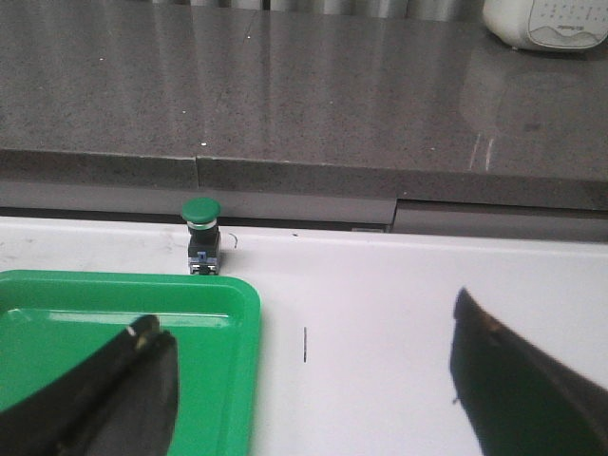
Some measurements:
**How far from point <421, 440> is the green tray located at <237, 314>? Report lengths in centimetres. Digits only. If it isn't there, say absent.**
18.6

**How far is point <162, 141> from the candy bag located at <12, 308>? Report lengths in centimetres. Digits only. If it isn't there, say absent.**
absent

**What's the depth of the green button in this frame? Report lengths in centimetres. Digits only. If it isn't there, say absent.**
45.4

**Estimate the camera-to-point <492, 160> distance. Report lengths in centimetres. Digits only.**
52.7

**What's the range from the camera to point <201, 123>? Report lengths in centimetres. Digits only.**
56.1

